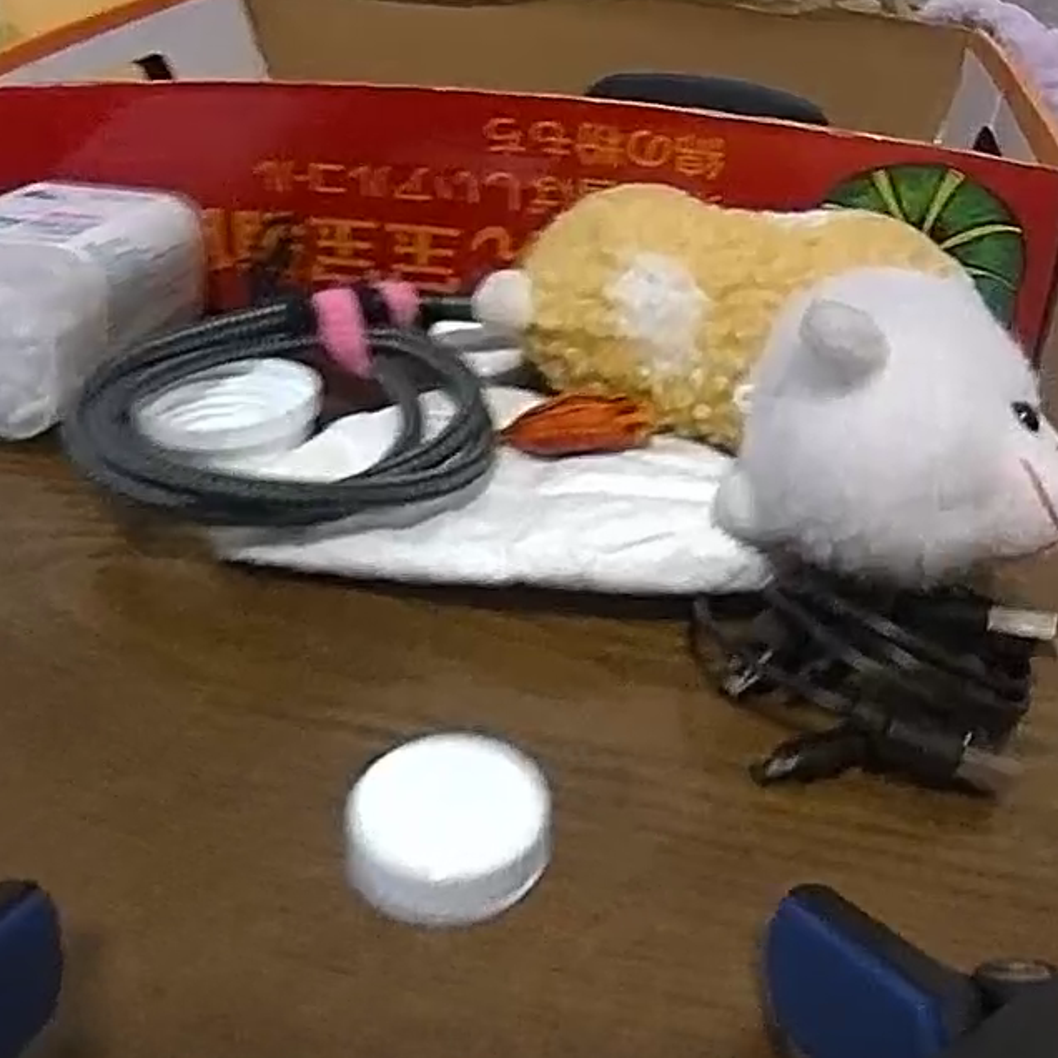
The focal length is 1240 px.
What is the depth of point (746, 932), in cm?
17.3
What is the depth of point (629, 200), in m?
0.261
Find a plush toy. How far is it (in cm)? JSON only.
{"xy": [904, 453], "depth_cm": 18.3}
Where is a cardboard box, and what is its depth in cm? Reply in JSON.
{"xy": [350, 130], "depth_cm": 30.2}
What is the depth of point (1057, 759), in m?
0.198
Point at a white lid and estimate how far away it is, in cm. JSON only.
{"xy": [441, 814], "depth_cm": 18.0}
